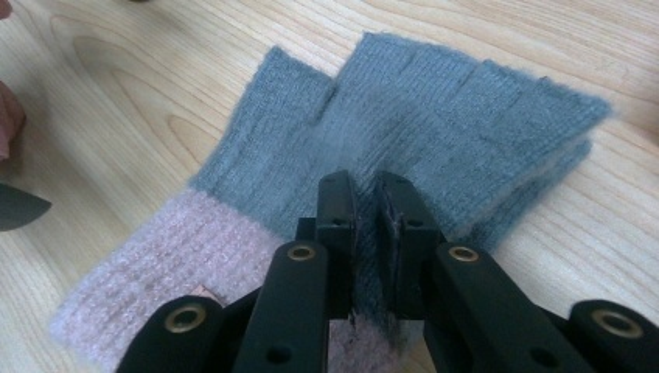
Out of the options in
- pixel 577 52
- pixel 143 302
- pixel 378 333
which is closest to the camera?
pixel 378 333

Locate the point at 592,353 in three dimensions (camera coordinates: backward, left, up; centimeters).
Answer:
(-5.0, -4.0, -2.5)

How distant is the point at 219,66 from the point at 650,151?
186mm

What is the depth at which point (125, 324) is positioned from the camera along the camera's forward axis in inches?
4.81

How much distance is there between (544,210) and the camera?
0.12 metres

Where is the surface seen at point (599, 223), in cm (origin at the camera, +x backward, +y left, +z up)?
(-11.9, -9.6, -1.3)

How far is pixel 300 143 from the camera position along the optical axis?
11.2 centimetres

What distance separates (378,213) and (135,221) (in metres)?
0.11

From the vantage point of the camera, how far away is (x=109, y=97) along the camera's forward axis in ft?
0.56

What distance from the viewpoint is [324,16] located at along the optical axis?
0.563 feet

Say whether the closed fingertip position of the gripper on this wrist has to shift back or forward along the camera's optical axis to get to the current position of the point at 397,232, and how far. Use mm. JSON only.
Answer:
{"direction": "back", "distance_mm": 40}

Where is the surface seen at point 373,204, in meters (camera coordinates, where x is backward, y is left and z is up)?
(-0.097, -0.013, -0.005)

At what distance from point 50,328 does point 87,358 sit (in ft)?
0.07

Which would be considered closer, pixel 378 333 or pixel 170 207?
pixel 378 333

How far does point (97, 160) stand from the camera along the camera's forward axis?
0.512 feet

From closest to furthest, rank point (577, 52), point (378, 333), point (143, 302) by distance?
point (378, 333) → point (143, 302) → point (577, 52)

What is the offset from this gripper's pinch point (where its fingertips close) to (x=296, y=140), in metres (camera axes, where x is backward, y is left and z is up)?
(-0.001, 0.020, 0.022)

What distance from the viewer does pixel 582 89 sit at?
0.14m

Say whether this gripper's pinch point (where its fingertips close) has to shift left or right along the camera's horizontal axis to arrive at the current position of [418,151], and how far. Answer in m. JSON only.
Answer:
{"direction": "right", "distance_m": 0.019}

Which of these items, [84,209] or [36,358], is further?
[84,209]

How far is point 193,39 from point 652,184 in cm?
21.1

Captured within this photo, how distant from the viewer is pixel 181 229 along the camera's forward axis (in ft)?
0.45

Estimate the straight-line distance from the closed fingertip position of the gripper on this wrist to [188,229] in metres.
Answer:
0.07

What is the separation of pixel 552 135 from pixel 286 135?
8.1cm

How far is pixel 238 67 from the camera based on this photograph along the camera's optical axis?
16.6 centimetres

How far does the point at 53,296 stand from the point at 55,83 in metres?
0.11
